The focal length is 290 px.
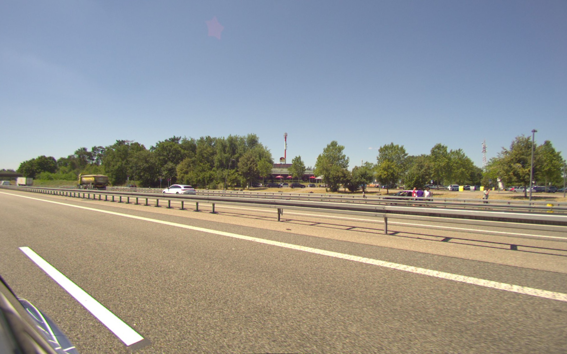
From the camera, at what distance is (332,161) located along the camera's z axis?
77396 mm

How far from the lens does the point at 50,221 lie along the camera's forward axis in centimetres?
1098

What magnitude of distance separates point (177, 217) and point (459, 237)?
984 cm

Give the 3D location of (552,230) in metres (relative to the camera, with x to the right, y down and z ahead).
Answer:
(5.23, 1.02, 5.64)

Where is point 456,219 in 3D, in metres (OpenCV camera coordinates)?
(4.04, 0.97, 6.70)

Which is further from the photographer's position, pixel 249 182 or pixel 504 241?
pixel 249 182

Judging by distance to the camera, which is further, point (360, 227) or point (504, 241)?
point (360, 227)

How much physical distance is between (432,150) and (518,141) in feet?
89.9

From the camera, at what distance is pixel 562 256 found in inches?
224

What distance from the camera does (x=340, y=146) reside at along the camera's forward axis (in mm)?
78763

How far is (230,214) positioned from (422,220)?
854 centimetres

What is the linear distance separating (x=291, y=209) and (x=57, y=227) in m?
7.73

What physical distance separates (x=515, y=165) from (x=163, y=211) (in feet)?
120

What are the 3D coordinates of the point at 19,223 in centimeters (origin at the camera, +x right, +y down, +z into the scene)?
(-940, 167, 1069)

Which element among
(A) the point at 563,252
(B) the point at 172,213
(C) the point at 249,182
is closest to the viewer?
(A) the point at 563,252

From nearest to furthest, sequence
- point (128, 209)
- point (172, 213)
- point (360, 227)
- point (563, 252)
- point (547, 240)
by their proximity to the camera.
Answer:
point (563, 252), point (547, 240), point (360, 227), point (172, 213), point (128, 209)

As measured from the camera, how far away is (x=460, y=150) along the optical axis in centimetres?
7707

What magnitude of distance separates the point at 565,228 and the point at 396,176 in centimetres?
3870

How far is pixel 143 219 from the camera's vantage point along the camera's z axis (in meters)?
11.6

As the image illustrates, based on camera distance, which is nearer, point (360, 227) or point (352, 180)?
point (360, 227)

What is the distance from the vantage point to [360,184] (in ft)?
153

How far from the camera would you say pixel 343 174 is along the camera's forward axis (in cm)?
4710

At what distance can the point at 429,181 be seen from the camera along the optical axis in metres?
39.9
